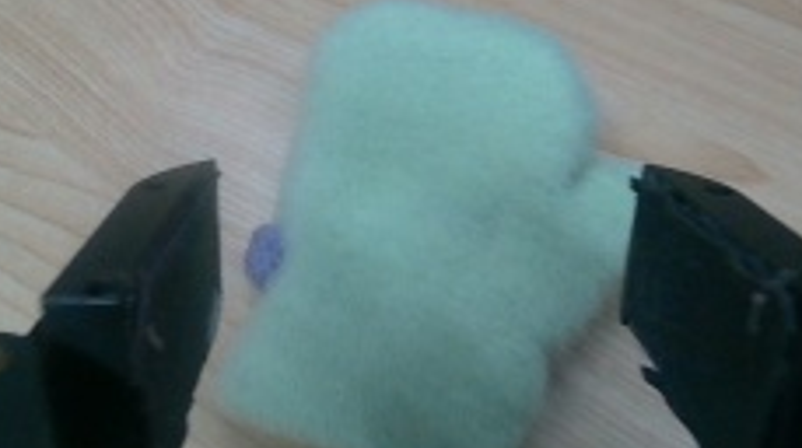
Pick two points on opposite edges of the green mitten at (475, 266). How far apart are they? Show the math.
Physical span: about 7.0 cm
Edge pixels: (282, 211), (602, 303)
Span in the image = sqrt((602 - 282)^2 + (303 - 211)^2) = 333 px
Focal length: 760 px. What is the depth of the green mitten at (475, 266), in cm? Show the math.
Distance from the camera = focal length * physical span / span in the image = 760 * 7.0 / 333 = 16.0 cm
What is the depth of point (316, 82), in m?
0.183
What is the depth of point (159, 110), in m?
0.203
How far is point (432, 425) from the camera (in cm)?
14.1
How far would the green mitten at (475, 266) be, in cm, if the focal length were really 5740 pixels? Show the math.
Distance from the camera = focal length * physical span / span in the image = 5740 * 7.0 / 333 = 120.7 cm
